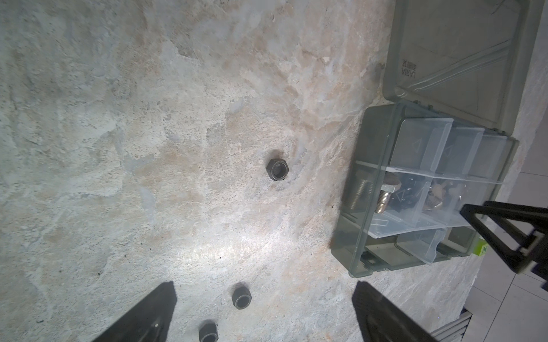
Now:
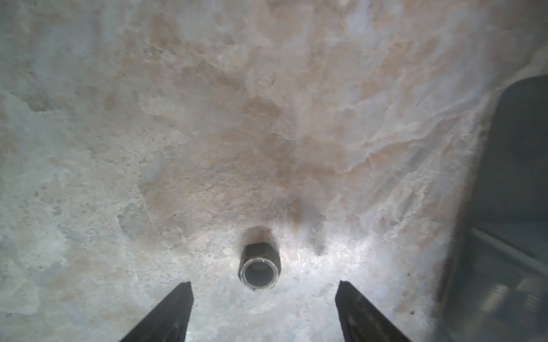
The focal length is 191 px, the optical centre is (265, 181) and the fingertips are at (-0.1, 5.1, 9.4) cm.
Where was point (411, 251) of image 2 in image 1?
[335, 173]
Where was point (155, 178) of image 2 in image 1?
[236, 111]
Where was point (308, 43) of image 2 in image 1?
[312, 71]
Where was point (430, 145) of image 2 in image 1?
[345, 125]
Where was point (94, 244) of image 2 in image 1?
[184, 145]
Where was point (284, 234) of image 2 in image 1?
[288, 156]
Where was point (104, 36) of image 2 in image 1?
[233, 34]
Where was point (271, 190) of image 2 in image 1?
[287, 131]
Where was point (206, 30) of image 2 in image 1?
[278, 51]
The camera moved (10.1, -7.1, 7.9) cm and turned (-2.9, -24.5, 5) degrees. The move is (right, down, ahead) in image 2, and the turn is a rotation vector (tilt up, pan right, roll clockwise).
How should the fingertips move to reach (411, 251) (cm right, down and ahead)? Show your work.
Same point in image 1: (335, 173)
Lens distortion: small
Without the rotation = (335, 173) rotated by (2.9, 24.5, -5) degrees = (452, 147)
Shift in y = 147 − 251 = -104 px
Pixels from centre = 147 − 181 = -34 px
Depth = (focal length × move down − pixels from centre × move ahead) / shift = (191 × (-7.1) − (-34) × 7.9) / (-104) = (-1356.1 − (-268.6)) / (-104) = -1087.5 / (-104) = 10.5 cm
Right of the camera ≈ 8.1 cm
Down from the camera ≈ 3.6 cm
From the fingertips = (right, down, depth) − fingertips = (8.1, 3.6, 10.5) − (-0.1, 5.1, 9.4) = (8.2, -1.5, 1.1) cm
Would the fingertips close on that exact spot? no
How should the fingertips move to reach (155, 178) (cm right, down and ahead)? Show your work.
Same point in image 1: (236, 111)
Lens distortion: small
Without the rotation = (236, 111) rotated by (2.9, 24.5, -5) degrees = (313, 97)
Shift in x = 313 − 155 = 158 px
Pixels from centre = 313 − 265 = 48 px
Depth = (focal length × move right − pixels from centre × move ahead) / shift = (191 × 10.1 − 48 × 7.9) / 158 = (1929.1 − 379.2) / 158 = 1549.9 / 158 = 9.8 cm
Right of the camera = (x − centre x) × depth / focal length = (155 − 265) × 9.8 / 191 = -5.6 cm
Down from the camera = (y − centre y) × depth / focal length = (178 − 181) × 9.8 / 191 = -0.2 cm
From the fingertips = (right, down, depth) − fingertips = (-5.6, -0.2, 9.8) − (-0.1, 5.1, 9.4) = (-5.5, -5.3, 0.4) cm
Would the fingertips close on that exact spot? no
